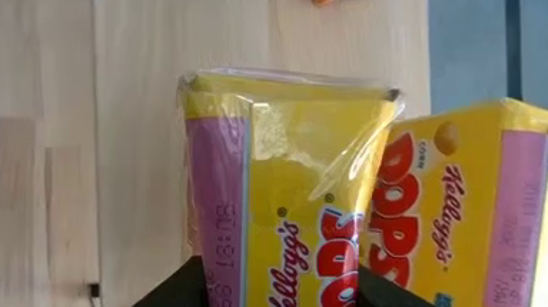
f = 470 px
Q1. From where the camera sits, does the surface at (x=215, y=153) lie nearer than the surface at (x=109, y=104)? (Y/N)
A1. Y

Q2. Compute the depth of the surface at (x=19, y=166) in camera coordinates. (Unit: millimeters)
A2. 324 millimetres

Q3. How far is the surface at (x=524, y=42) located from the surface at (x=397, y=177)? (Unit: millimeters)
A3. 1920 millimetres

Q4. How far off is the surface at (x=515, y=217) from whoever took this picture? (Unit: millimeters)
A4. 145 millimetres

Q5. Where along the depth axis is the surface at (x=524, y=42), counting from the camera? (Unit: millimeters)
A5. 1845 millimetres

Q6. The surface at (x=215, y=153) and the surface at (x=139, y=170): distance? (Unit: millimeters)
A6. 148 millimetres

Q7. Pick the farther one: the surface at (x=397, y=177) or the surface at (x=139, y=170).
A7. The surface at (x=139, y=170)

